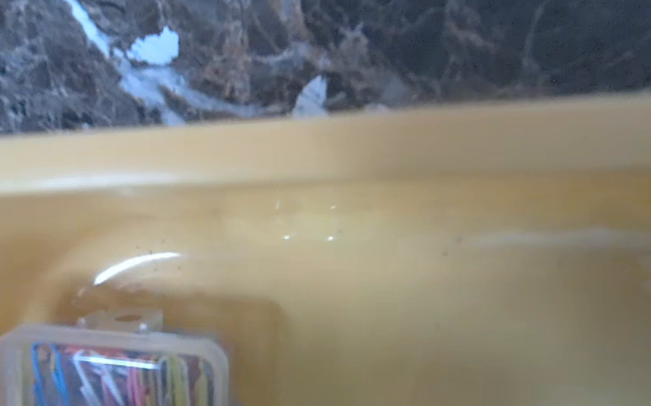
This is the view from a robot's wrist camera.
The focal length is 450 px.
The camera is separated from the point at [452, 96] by 4.4 inches.
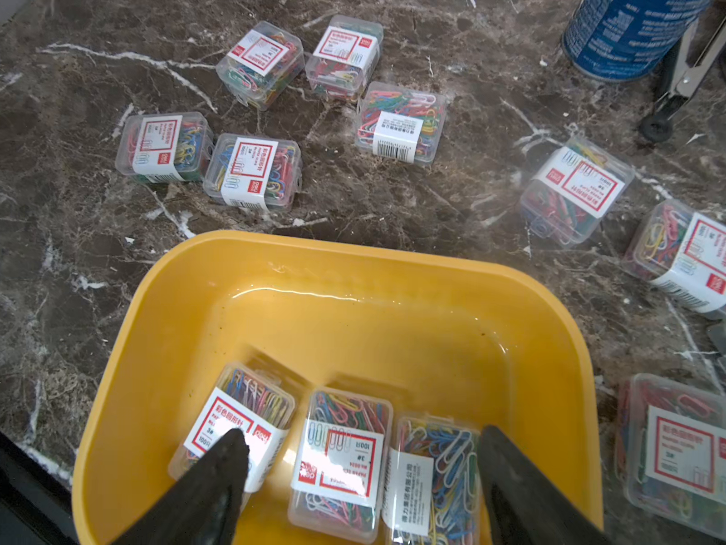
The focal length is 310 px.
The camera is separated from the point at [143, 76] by 12.2 inches.
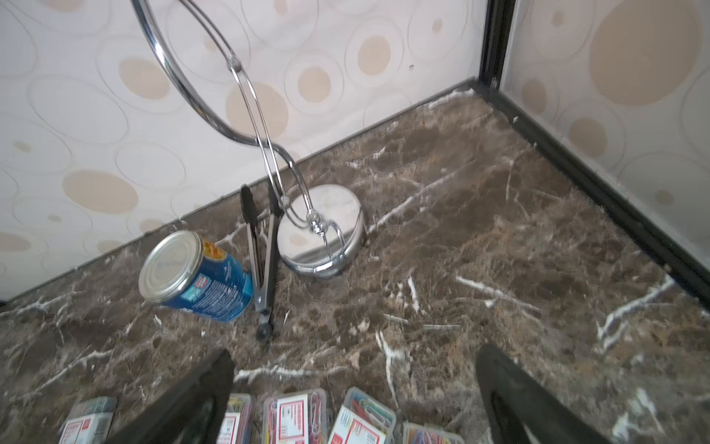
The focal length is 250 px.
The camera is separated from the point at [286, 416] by 10.1 inches.
